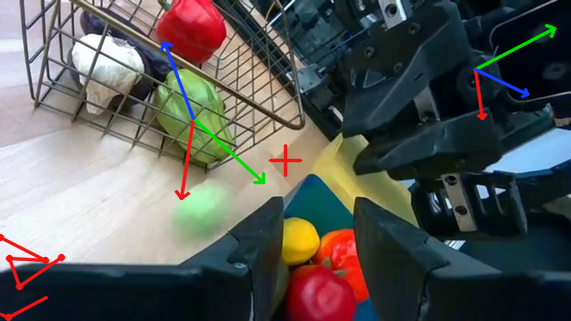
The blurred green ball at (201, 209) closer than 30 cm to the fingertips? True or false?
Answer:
true
